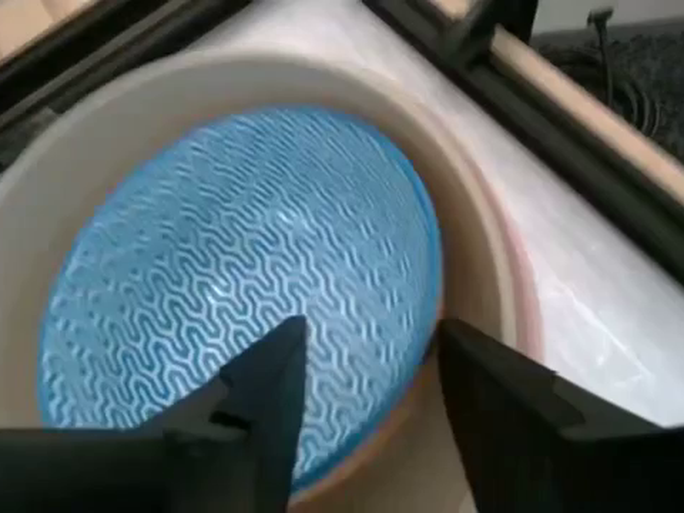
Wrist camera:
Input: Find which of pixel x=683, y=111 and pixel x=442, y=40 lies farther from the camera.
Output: pixel x=683, y=111
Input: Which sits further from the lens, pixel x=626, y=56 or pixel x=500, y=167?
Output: pixel x=626, y=56
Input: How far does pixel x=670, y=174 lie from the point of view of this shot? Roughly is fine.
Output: 10 inches
